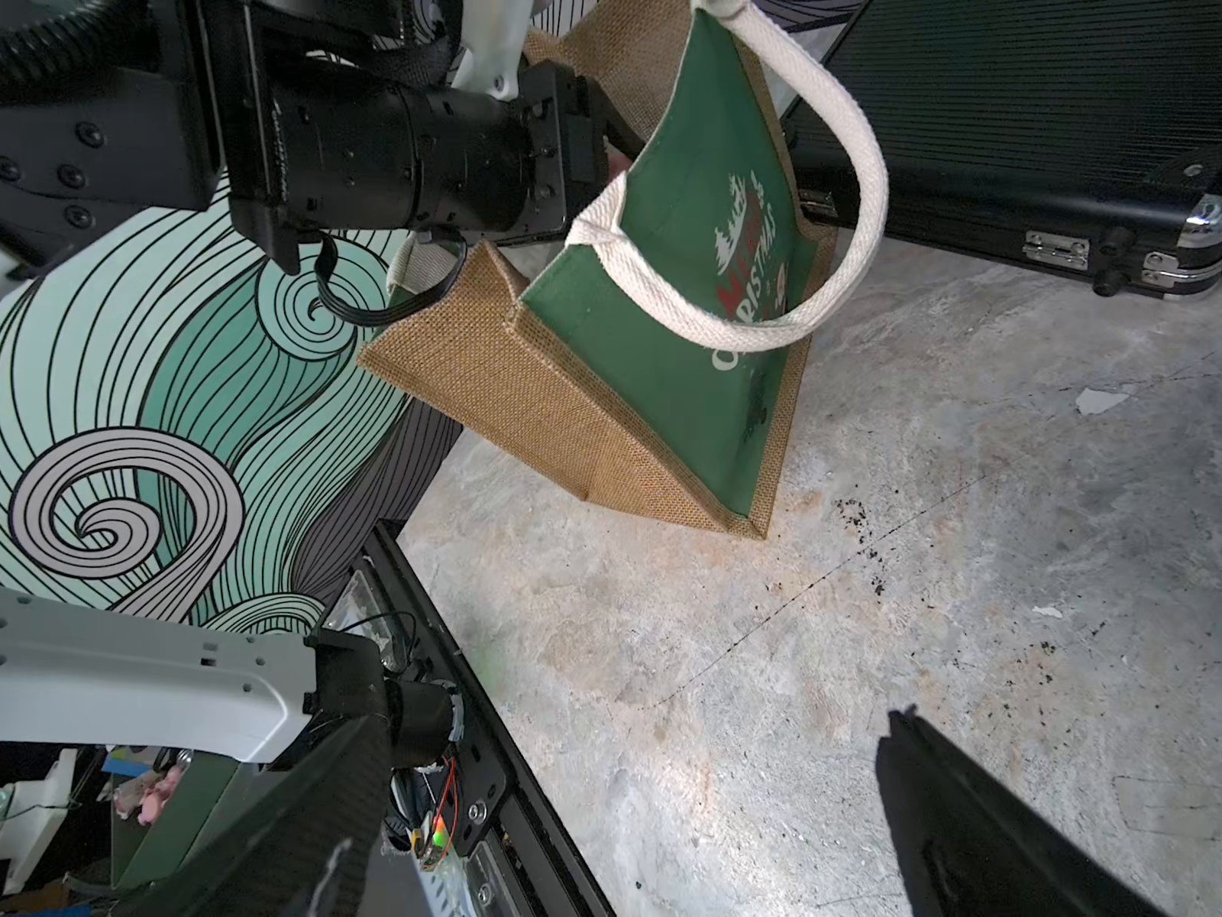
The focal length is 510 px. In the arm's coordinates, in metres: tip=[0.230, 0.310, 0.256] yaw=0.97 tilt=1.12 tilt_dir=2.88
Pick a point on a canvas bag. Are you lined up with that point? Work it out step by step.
Canvas bag: pixel (619, 371)
Going straight down, the gripper lands at: (891, 778)
Gap right in the picture ≈ -0.052 m
Gap up in the picture ≈ 0.157 m
Picture right, in the arm's axes = (cos(yaw), sin(yaw)) = (cos(0.97), sin(0.97)) = (0.565, 0.825)
Picture up, in the arm's axes = (-sin(yaw), cos(yaw)) = (-0.825, 0.565)
Move = gap right · picture right + gap up · picture up = -0.052 · (0.565, 0.825) + 0.157 · (-0.825, 0.565) = (-0.159, 0.046) m
Goal = tip + move = (0.230, 0.310) + (-0.159, 0.046) = (0.071, 0.356) m
Length of the move = √((-0.159)² + 0.046²) = 0.166 m
Lined up (within 0.02 m)? 0.166 ≥ 0.02, so no
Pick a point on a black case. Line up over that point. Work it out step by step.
Black case: pixel (1097, 138)
Going straight down, the gripper lands at: (891, 778)
Gap right in the picture ≈ 0.183 m
Gap up in the picture ≈ 0.274 m
Picture right, in the arm's axes = (cos(yaw), sin(yaw)) = (cos(0.97), sin(0.97)) = (0.565, 0.825)
Picture up, in the arm's axes = (-sin(yaw), cos(yaw)) = (-0.825, 0.565)
Move = gap right · picture right + gap up · picture up = 0.183 · (0.565, 0.825) + 0.274 · (-0.825, 0.565) = (-0.123, 0.306) m
Goal = tip + move = (0.230, 0.310) + (-0.123, 0.306) = (0.107, 0.616) m
Length of the move = √((-0.123)² + 0.306²) = 0.330 m
Already lined up (within 0.02 m)? 0.330 ≥ 0.02, so no
